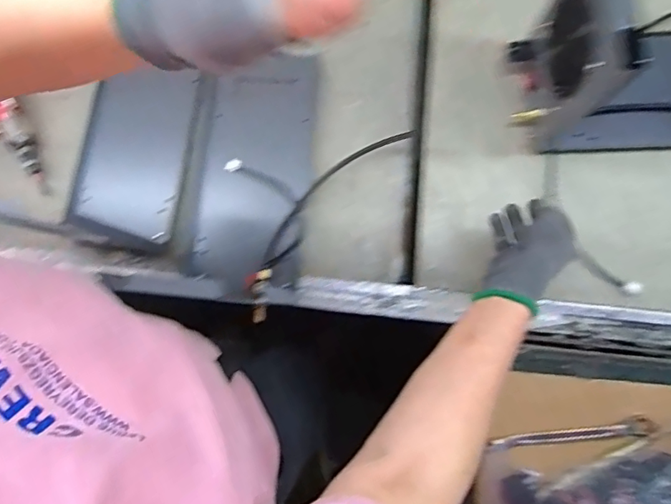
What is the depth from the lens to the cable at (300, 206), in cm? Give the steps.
Opposite edges: (225, 167), (412, 134)
Actual span across the view ~ 24.5 cm
Apparent span = sqrt((412 - 225)**2 + (167 - 134)**2) = 190 px
Focal length ~ 490 px
Depth = focal length * actual span / apparent span = 490 * 24.5 / 190 = 63.2 cm
